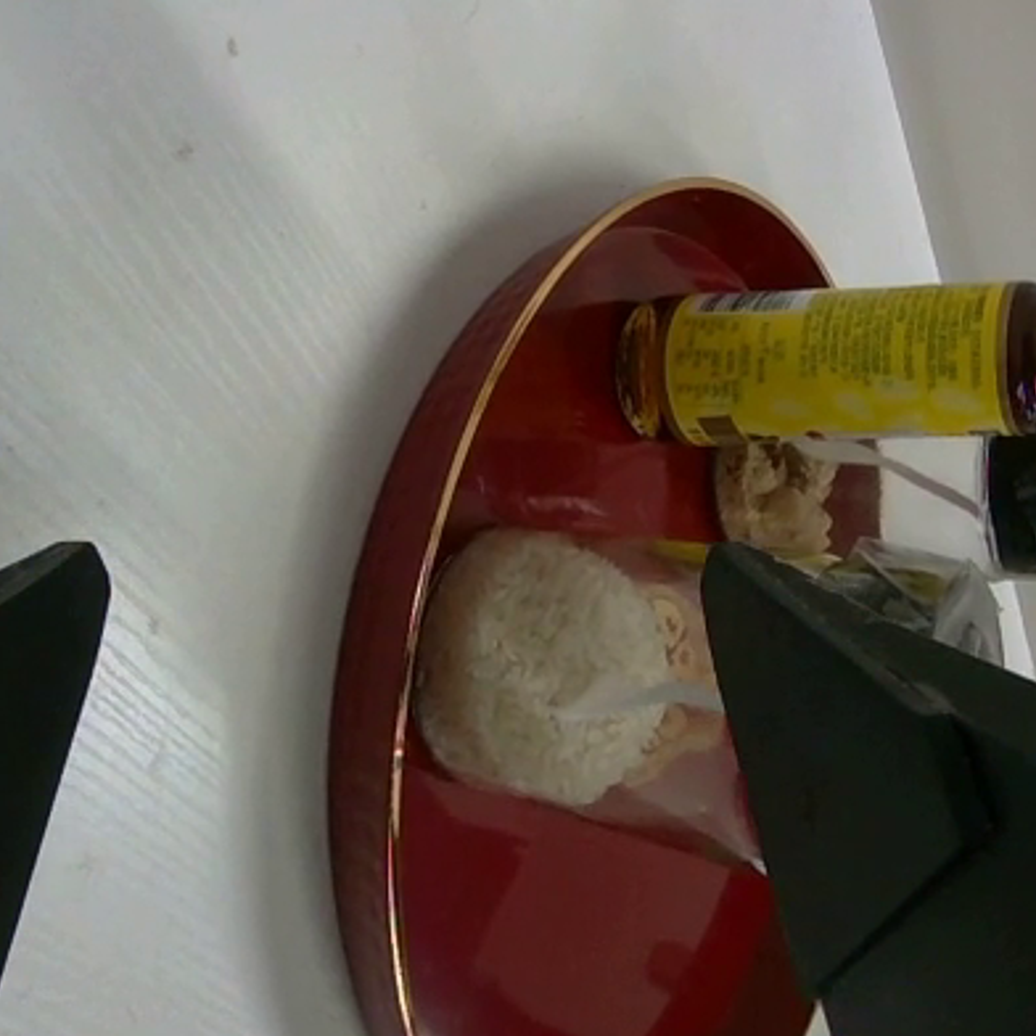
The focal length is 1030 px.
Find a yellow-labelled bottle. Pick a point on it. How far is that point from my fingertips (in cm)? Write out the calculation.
Where the fingertips would meet: at (399, 565), depth ≈ 14.9 cm
Yellow-labelled bottle: at (1000, 358), depth ≈ 23.3 cm
Forward = object depth - fingertip depth = 23.3 - 14.9 = 8.4 cm
Right of the fingertips ≈ 13.4 cm
Down from the fingertips ≈ -3.8 cm
Distance = √(forward² + right² + down²) = √(8.4² + 13.4² + (-3.8)²) = 16.3 cm
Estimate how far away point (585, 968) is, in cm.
29.3
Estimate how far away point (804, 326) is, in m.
0.262
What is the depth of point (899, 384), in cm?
24.7
